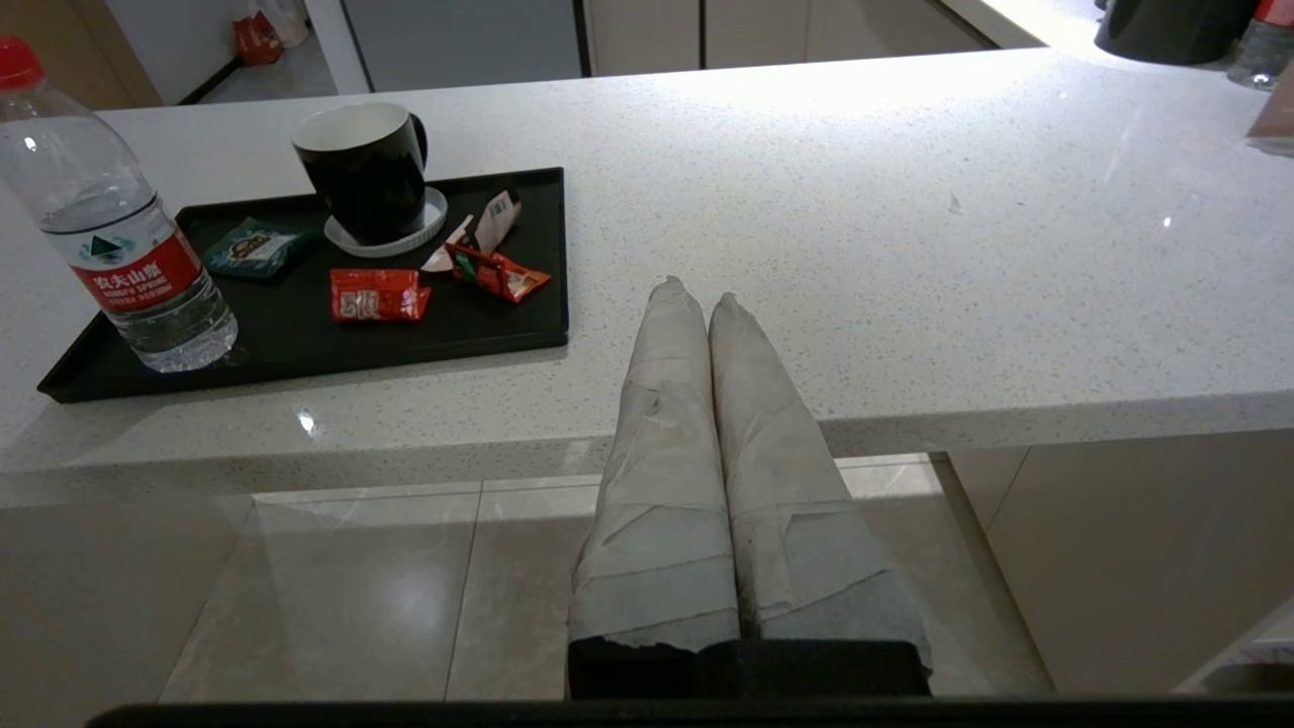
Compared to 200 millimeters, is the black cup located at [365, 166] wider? No.
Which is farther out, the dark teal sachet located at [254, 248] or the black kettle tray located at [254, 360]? dark teal sachet
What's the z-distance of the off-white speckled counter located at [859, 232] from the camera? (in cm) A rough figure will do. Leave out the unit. 52
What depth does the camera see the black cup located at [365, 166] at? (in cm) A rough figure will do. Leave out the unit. 49
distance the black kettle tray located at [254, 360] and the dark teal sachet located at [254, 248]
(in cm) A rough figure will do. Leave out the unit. 13
